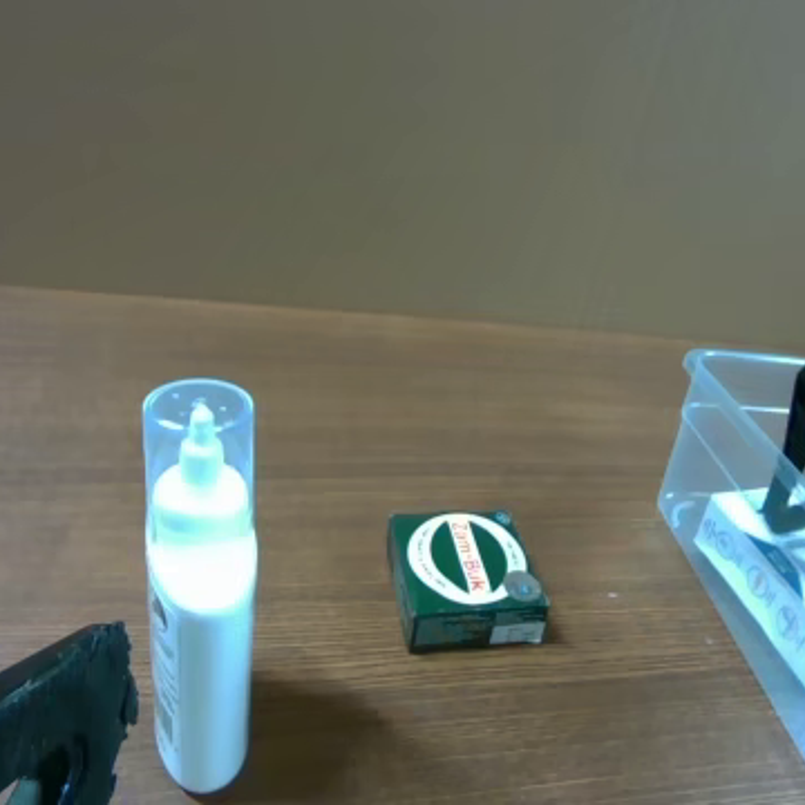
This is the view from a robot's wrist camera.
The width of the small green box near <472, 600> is 62 mm.
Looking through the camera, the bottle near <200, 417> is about 200 mm away.
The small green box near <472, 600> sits 314 mm from the camera.
